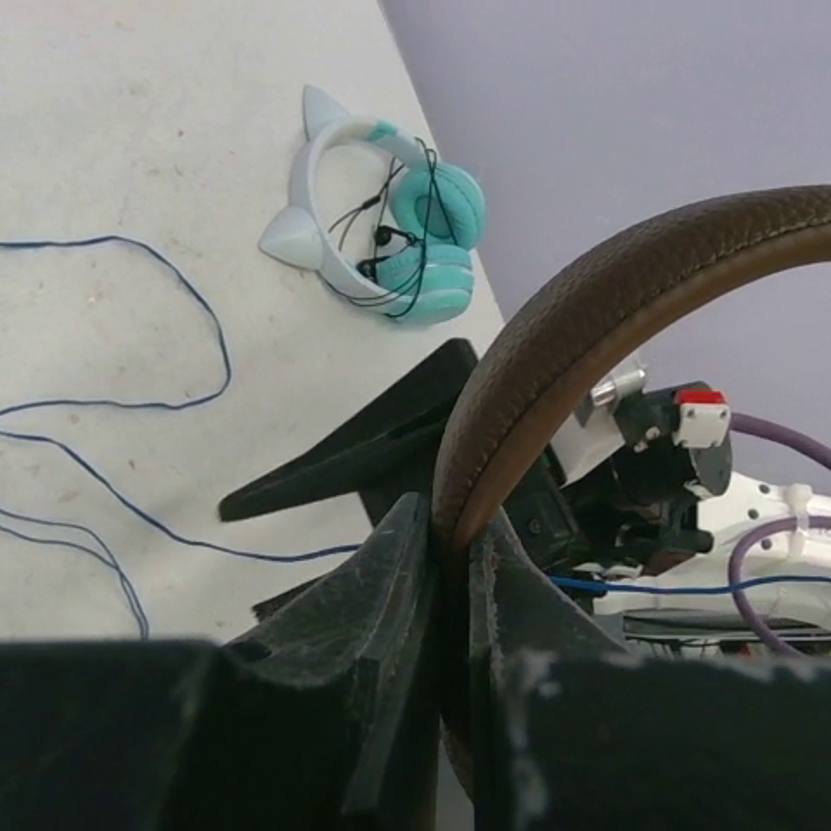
| the light teal headphones physical width (inches) | 7 |
| estimated depth of the light teal headphones (inches) | 24 |
| the light teal headphones near (411,284) / the ear cushion near (450,206) distance (inches) | 4 |
